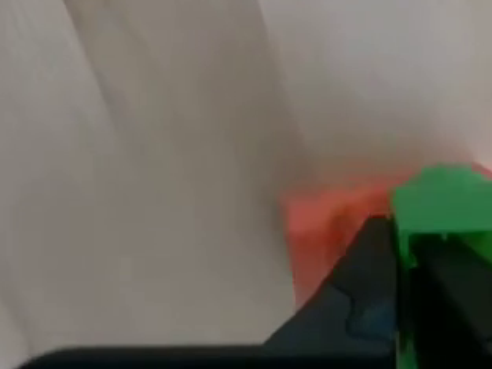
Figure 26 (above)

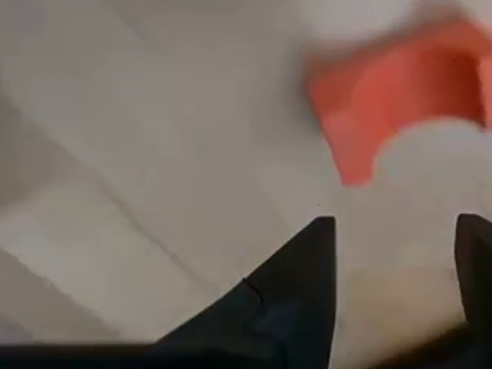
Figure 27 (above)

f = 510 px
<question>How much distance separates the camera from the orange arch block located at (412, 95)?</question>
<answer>17.2 cm</answer>
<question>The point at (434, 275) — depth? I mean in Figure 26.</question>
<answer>7.4 cm</answer>
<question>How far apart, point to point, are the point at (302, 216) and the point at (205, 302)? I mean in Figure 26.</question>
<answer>4.5 cm</answer>
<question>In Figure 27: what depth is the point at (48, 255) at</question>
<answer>22.5 cm</answer>
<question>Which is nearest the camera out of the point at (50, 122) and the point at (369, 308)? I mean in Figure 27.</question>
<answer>the point at (50, 122)</answer>
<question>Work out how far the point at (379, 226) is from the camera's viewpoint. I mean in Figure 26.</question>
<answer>9.6 cm</answer>
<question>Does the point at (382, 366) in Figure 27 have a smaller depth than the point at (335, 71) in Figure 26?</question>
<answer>no</answer>
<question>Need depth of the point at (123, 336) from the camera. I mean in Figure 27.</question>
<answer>26.1 cm</answer>
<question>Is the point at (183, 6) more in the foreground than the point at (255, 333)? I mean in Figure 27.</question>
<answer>no</answer>
